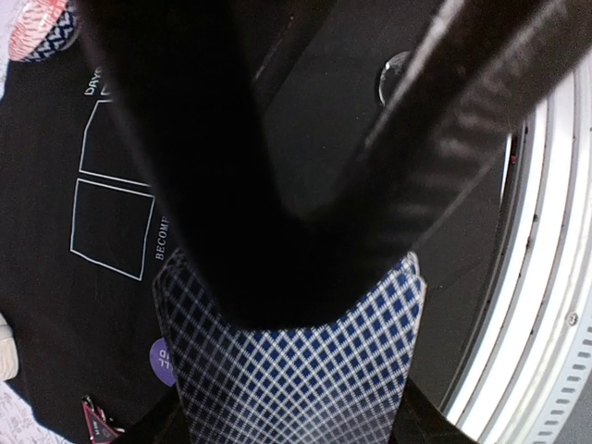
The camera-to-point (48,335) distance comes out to 259mm.
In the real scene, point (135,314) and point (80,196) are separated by 122mm, point to point.
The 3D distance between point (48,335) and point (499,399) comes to 439mm.
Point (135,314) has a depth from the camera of 236mm.
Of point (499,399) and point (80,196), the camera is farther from point (80,196).
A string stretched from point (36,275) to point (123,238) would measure 147mm.
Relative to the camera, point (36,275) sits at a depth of 262mm.
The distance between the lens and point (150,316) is 234mm.
